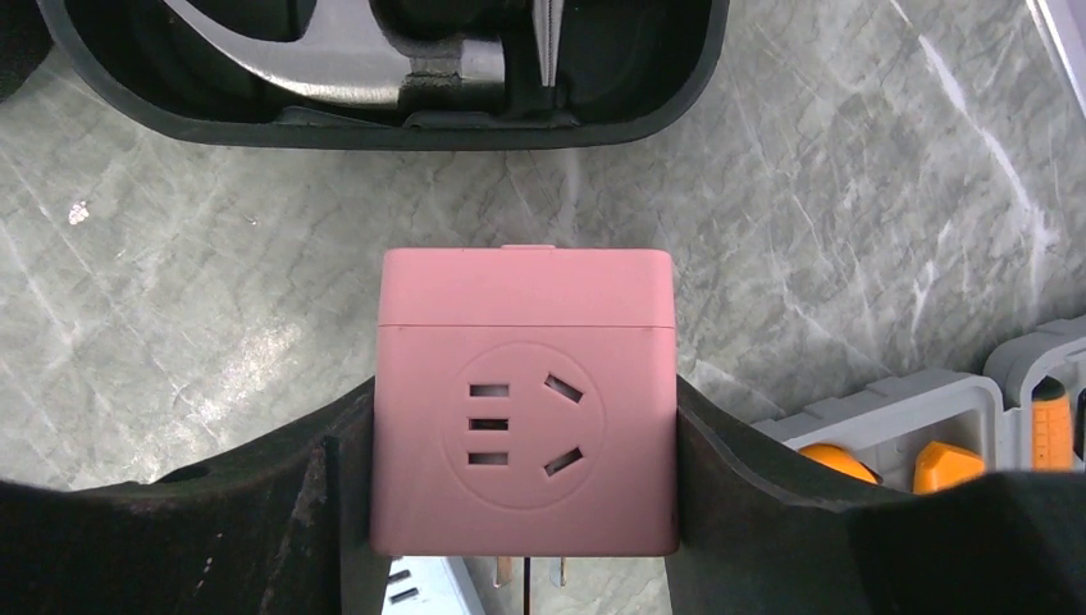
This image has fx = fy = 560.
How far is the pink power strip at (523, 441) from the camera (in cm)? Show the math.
Physical size ≈ 5.7 cm
Edge pixels: (523, 246), (523, 555)
Size in pixels = 555 - 246 = 309 px
Distance = focal length · physical size / size in pixels = 560 · 5.7 / 309 = 10.3 cm
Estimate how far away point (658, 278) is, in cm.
10.8
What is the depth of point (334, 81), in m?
0.125
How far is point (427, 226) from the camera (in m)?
0.161
